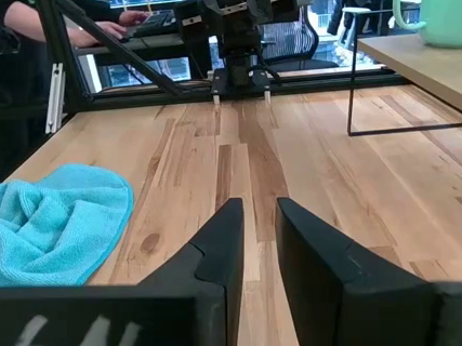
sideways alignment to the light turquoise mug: right: 0.234 metres
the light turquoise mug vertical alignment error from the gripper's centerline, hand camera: up: 0.052 metres
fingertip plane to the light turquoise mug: 0.320 metres
